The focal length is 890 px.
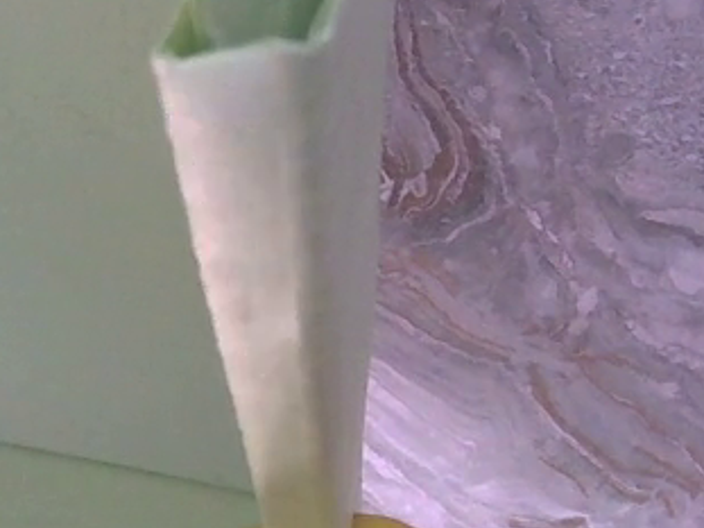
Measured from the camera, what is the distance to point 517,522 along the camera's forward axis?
28.3 centimetres

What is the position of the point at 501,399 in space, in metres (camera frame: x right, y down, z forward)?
(0.048, 0.044, 0.291)

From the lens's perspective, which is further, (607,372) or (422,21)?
(422,21)

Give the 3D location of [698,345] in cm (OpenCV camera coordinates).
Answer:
(10.7, 2.5, 28.0)

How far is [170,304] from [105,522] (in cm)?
3.7

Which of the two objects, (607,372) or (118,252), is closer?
(118,252)

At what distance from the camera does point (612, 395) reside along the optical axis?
11.16 inches

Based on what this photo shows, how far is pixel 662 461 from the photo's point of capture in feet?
0.907

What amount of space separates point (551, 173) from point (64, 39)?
0.222 meters

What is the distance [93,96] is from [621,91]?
23.2 cm

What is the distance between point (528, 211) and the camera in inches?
11.79

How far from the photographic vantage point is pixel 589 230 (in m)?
0.294

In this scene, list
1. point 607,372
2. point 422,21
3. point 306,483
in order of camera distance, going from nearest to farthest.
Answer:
point 306,483 < point 607,372 < point 422,21

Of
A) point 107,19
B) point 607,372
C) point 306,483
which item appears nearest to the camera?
point 306,483

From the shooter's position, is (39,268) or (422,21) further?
(422,21)

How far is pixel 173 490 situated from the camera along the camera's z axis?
5.31 inches

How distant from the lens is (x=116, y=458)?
137 mm

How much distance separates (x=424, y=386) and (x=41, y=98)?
209 mm

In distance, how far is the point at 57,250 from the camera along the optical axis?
118 mm

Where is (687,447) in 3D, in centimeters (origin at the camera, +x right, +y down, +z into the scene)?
(10.2, 5.6, 27.6)

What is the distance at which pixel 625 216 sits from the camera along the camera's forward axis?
0.292 meters

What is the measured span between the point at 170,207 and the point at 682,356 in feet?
0.700

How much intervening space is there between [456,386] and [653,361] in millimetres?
62
